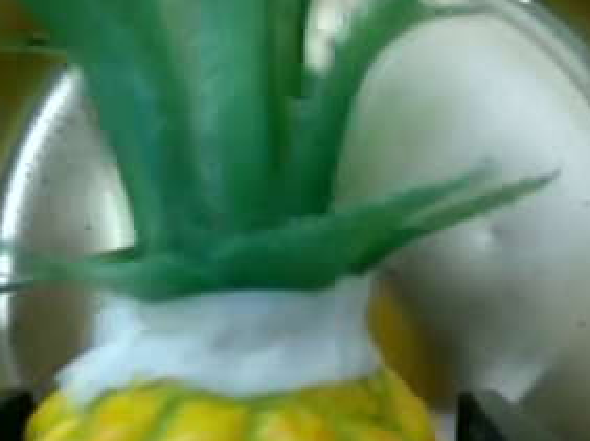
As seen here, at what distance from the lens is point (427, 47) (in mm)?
137

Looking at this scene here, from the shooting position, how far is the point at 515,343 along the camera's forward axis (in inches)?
5.44

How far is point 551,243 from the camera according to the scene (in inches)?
5.38

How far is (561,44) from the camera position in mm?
132

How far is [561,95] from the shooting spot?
0.440ft

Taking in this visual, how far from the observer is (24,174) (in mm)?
147

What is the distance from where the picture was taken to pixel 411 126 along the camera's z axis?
138 millimetres

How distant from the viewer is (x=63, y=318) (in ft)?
0.489

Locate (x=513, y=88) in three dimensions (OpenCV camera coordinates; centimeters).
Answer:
(3.7, -2.2, 13.5)

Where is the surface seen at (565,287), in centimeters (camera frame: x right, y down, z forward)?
(4.6, 1.1, 13.7)

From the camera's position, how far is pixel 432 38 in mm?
137

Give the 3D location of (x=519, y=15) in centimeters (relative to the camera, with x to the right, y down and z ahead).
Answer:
(3.8, -3.4, 13.3)
